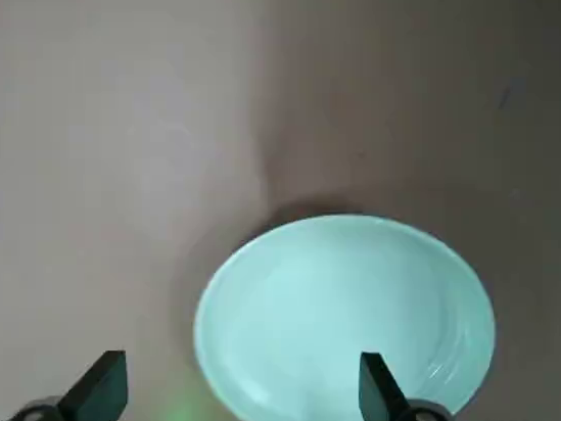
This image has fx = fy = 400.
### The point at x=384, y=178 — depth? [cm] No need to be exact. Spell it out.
Twenty-five centimetres

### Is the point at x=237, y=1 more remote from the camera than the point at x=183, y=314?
Nope

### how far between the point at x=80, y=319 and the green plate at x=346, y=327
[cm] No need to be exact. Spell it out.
Twenty-one centimetres

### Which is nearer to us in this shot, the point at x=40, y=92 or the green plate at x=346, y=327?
The point at x=40, y=92

